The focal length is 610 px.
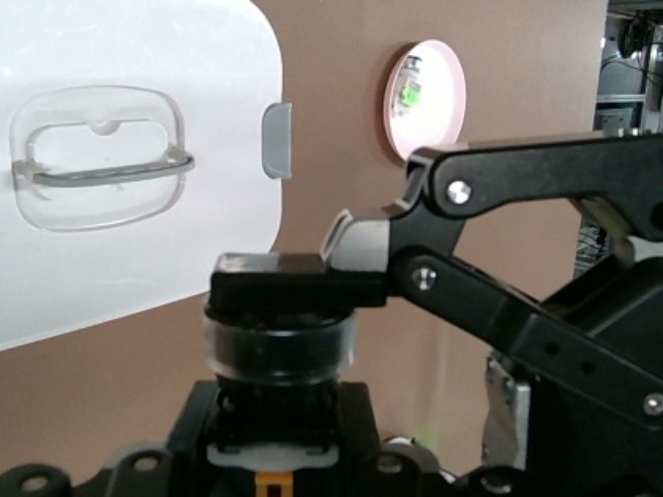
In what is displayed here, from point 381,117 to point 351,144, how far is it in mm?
67

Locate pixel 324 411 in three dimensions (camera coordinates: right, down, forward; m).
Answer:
(-0.002, 0.035, 0.135)

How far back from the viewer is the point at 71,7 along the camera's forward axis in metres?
0.370

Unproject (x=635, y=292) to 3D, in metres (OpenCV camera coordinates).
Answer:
(0.075, 0.011, 0.152)

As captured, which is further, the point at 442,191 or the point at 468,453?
the point at 468,453

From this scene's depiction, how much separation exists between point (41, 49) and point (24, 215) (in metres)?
0.104

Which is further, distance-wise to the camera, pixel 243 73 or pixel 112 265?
pixel 243 73

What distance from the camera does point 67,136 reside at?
0.388 m

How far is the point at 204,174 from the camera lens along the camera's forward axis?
0.470 meters

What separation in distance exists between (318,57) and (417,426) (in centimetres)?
67.0

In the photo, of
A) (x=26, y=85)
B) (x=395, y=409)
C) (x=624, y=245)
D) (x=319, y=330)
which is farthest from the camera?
(x=395, y=409)

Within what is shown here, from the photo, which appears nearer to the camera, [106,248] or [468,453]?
[106,248]

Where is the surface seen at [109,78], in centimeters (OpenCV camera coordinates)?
(-14.9, -11.4, 39.9)

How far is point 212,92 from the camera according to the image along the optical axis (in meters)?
0.457

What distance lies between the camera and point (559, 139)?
149 mm

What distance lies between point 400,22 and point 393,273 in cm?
75.2

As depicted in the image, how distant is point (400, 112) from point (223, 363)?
75.1 centimetres

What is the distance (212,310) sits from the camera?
5.49 inches

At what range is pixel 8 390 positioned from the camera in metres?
0.554

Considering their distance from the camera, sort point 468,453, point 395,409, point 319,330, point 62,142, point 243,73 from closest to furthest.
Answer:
point 319,330 < point 62,142 < point 243,73 < point 395,409 < point 468,453

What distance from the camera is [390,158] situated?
869 mm

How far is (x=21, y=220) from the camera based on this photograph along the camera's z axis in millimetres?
379

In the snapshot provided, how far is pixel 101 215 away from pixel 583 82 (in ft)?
3.739
